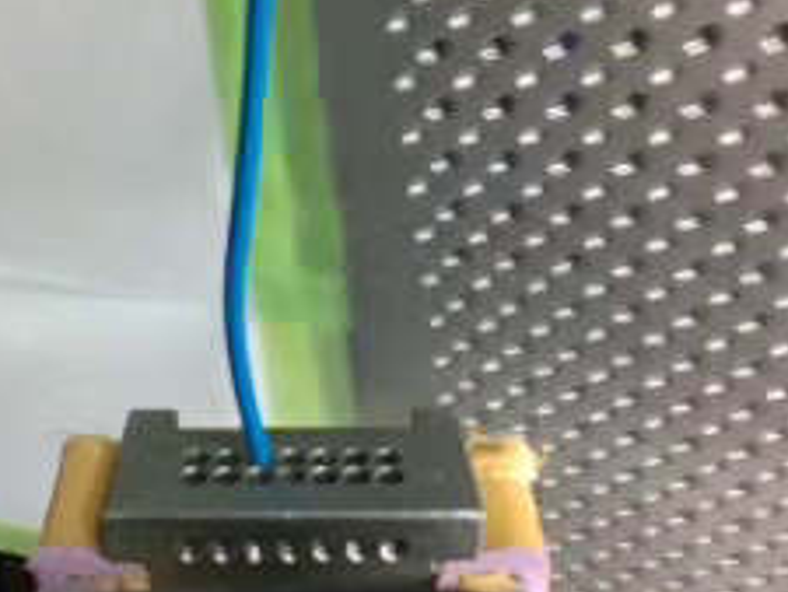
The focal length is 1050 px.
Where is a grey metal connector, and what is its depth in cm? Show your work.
Position in the image: (288, 516)
Edges: (106, 500), (478, 500)
Apparent span = 478 - 106 = 372 px
Real span: about 4.1 cm
Distance from the camera = focal length * real span / apparent span = 1050 * 4.1 / 372 = 11.6 cm
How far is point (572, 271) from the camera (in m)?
0.368
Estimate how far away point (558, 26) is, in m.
0.316
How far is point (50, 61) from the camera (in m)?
0.403
